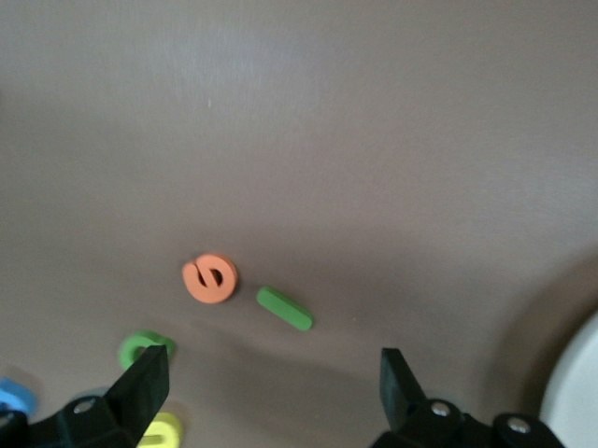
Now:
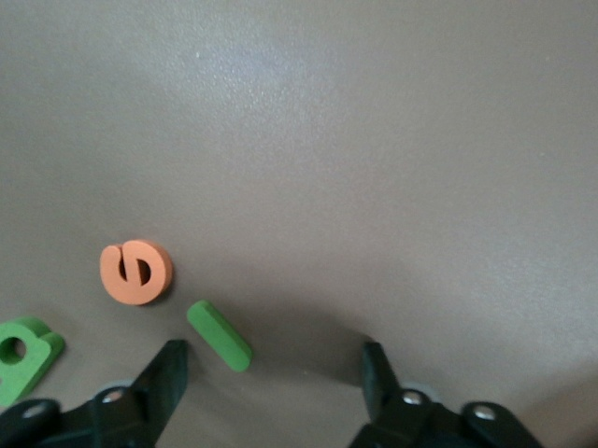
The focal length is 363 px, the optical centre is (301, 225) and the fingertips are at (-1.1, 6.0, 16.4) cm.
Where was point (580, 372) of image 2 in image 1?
[563, 266]
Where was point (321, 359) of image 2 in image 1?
[364, 307]
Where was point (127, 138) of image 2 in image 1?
[174, 181]
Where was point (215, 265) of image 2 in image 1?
[267, 258]
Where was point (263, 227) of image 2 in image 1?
[294, 220]
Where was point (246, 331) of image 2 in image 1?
[303, 300]
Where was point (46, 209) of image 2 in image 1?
[130, 249]
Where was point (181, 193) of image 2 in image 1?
[227, 211]
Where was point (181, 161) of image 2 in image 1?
[220, 187]
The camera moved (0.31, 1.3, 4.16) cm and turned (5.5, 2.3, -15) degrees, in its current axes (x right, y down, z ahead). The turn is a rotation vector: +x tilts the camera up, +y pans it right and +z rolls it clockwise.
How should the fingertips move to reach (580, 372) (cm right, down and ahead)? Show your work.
In image 1: (563, 266)
Lens distortion: small
With the camera's turn undone = (563, 266) rotated by (-5.5, -2.3, 15) degrees = (524, 365)
Disparity in x = 524 − 580 = -56 px
Pixels from centre = 524 − 301 = 223 px
Depth = (focal length × move right − pixels from centre × move ahead) / disparity = (363 × 0.31 − 223 × 4.16) / (-56) = (112.53 − 927.68) / (-56) = -815.15 / (-56) = 14.6 cm
Right of the camera ≈ 11.4 cm
Down from the camera ≈ 6.0 cm
From the fingertips = (right, down, depth) − fingertips = (11.4, 6.0, 14.6) − (-1.1, 6.0, 16.4) = (12.5, 0.0, -1.8) cm
If I closed now, would that point be between the fingertips? no
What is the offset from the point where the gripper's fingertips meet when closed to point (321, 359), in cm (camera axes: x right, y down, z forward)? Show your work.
In image 1: (364, 307)
Lens distortion: small
With the camera's turn undone = (364, 307) rotated by (-5.5, -2.3, 15) degrees = (322, 356)
Disparity in y = 356 − 359 = -3 px, too small to triangulate
Depth by eye ≈ 15.0 cm
Right of the camera = (x − centre x) × depth / focal length = (321 − 301) × 15.0 / 363 = 0.8 cm
Down from the camera = (y − centre y) × depth / focal length = (359 − 225) × 15.0 / 363 = 5.5 cm
From the fingertips = (right, down, depth) − fingertips = (0.8, 5.5, 15.0) − (-1.1, 6.0, 16.4) = (1.9, -0.5, -1.4) cm
If I closed now, would that point be between the fingertips? yes
